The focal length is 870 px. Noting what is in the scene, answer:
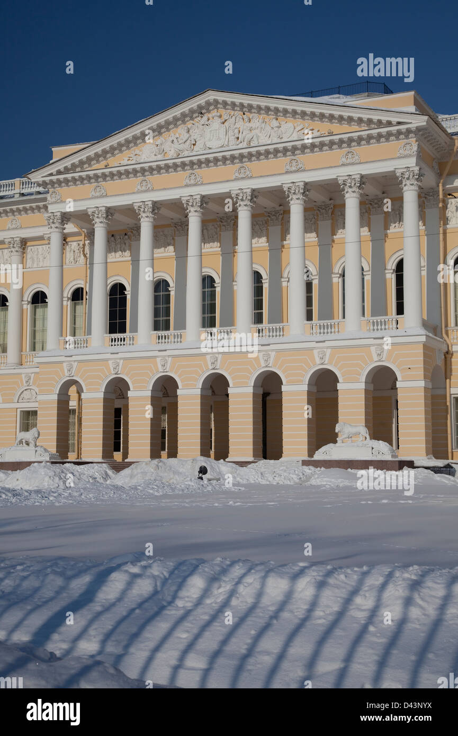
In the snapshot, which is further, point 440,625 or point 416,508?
point 416,508

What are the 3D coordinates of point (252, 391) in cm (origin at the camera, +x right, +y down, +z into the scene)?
(97, 96, 3566)

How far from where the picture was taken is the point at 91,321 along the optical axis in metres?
41.0

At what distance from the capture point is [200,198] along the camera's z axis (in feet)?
123

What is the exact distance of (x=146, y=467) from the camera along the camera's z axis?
25.7 m

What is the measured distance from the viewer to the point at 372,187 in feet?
119

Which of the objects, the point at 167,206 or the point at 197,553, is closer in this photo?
the point at 197,553

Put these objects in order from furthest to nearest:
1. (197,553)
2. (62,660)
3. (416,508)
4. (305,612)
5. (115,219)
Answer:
(115,219) → (416,508) → (197,553) → (305,612) → (62,660)

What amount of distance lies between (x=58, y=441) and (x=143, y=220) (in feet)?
34.8

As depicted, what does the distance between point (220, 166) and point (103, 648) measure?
3227 cm

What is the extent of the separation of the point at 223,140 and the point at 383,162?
708 centimetres

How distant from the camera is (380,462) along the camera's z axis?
28.5m

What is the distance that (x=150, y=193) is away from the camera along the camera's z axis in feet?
126

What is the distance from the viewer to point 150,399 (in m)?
37.6

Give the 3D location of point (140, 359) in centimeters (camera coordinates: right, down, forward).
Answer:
(-386, -38, 3784)

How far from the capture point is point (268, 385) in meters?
40.1

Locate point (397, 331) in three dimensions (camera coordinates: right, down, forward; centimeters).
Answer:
(640, -139, 3303)

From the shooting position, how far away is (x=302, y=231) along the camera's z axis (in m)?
35.8

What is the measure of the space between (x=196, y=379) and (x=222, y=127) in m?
10.8

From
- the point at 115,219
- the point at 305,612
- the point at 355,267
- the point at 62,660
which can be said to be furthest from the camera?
the point at 115,219

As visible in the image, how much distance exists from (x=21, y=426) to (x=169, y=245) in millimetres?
12011

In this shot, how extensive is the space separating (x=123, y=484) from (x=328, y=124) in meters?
18.1

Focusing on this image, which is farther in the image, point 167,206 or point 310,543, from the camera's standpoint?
point 167,206
